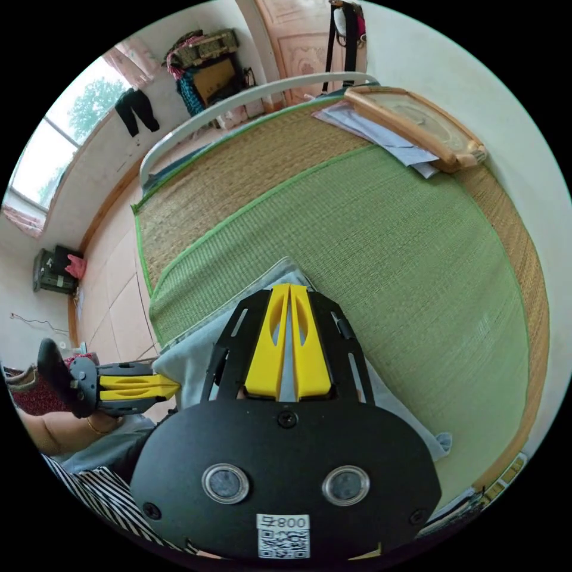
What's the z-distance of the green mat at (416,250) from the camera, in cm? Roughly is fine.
Estimated at 23 cm.
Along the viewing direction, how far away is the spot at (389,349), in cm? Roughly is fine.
It's 21 cm away.
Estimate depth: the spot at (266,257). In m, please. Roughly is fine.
I'd say 0.25 m.
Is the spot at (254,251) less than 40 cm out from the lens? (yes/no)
yes
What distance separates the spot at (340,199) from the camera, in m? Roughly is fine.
The camera is 0.26 m from the spot at (340,199).
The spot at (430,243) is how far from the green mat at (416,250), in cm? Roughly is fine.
My estimate is 4 cm.
